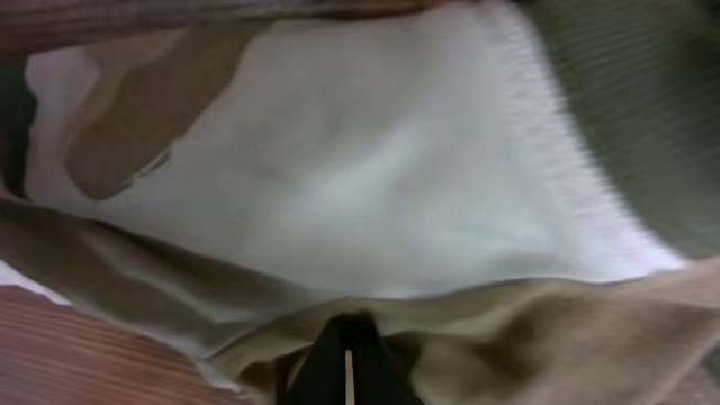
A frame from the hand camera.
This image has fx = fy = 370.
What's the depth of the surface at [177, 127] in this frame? 7.8 centimeters
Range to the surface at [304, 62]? 6.8 centimeters
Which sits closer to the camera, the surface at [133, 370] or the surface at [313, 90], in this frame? the surface at [313, 90]
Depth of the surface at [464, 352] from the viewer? 9.8 centimeters
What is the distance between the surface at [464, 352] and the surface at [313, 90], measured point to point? 7.7 centimeters
